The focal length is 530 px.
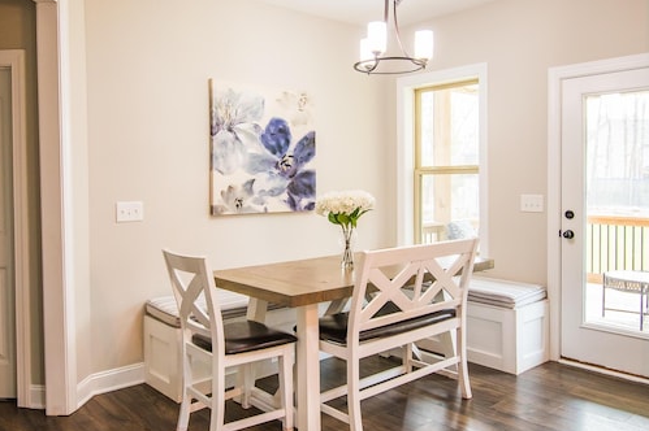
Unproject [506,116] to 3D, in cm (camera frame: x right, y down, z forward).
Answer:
(135, -74, 396)

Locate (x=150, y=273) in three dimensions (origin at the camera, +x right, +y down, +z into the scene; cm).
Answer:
(-112, 37, 339)

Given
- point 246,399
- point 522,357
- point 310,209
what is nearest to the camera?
point 246,399

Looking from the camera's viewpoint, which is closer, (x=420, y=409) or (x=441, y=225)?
(x=420, y=409)

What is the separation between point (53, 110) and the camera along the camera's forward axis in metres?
2.79

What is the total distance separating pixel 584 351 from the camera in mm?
3649

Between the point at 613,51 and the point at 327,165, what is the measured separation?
84.7 inches

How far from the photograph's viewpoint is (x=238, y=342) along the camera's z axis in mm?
2488

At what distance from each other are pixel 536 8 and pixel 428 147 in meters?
1.37

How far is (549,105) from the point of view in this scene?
12.2 ft

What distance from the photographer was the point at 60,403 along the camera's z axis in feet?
9.38

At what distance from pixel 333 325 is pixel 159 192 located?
1.48 m

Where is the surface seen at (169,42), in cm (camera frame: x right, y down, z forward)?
(-101, -114, 340)

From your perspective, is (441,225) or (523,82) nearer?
(523,82)

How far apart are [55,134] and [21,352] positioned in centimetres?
124

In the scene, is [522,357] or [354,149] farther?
[354,149]

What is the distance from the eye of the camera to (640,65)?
10.8 feet

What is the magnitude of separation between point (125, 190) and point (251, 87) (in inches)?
46.6

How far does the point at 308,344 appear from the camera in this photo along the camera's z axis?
2541 millimetres

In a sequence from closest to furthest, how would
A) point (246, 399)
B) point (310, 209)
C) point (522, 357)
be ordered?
point (246, 399)
point (522, 357)
point (310, 209)

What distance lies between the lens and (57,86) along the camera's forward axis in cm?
278

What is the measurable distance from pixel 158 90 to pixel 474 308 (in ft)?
8.41

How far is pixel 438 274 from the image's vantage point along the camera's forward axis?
2.77 m
